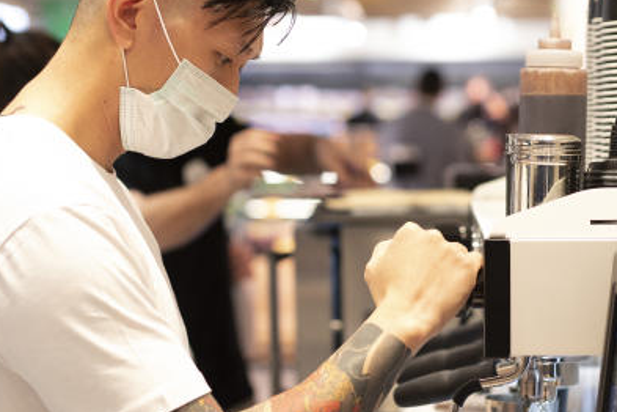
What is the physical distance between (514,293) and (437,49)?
617 inches

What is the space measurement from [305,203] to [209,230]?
29.2 inches

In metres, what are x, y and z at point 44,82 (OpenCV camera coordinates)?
(-0.33, -0.16, 1.81)

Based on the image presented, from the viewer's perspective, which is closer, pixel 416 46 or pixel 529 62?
pixel 529 62

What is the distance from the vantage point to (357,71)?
1723 cm

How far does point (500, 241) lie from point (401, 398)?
1.60 feet

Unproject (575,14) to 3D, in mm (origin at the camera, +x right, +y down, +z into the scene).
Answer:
(1344, -963, 6918)

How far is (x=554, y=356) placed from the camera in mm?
1617

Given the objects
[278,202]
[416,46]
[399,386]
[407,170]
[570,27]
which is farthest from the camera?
[416,46]

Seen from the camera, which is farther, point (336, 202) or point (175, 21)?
point (336, 202)

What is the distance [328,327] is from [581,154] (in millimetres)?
1770

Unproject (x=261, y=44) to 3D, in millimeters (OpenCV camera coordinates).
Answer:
(-62, -217, 1888)

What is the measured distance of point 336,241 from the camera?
362 centimetres

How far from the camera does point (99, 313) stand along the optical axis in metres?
1.56

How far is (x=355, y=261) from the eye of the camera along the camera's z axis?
363cm

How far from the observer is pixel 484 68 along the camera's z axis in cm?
1721

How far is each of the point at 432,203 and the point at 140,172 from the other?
2.72 ft

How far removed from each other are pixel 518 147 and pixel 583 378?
1.40 meters

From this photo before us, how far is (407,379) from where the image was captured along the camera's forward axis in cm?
213

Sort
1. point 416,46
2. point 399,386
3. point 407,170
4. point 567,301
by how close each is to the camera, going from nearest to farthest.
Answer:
point 567,301 → point 399,386 → point 407,170 → point 416,46

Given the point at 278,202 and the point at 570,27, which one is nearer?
the point at 278,202

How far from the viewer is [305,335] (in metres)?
3.62

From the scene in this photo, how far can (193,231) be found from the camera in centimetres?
369
